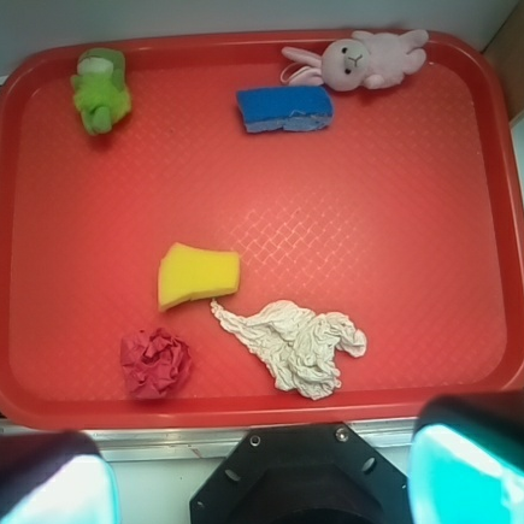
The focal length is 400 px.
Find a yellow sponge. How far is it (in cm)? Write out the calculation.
Location: (198, 274)
Endpoints: (158, 277), (239, 277)
Apparent span = 239 - 158 = 81 px
Real span: about 5.4 cm
Distance from the camera = focal length * real span / apparent span = 400 * 5.4 / 81 = 26.7 cm
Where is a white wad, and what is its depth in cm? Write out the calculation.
Location: (296, 342)
Endpoints: (275, 384), (293, 304)
Apparent span = sqrt((293 - 275)^2 + (384 - 304)^2) = 82 px
Real span: about 5.6 cm
Distance from the camera = focal length * real span / apparent span = 400 * 5.6 / 82 = 27.3 cm
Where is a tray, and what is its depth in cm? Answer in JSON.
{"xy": [419, 181], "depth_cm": 31.7}
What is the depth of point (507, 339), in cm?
29.9
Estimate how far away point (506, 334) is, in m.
0.300
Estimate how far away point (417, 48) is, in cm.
31.7
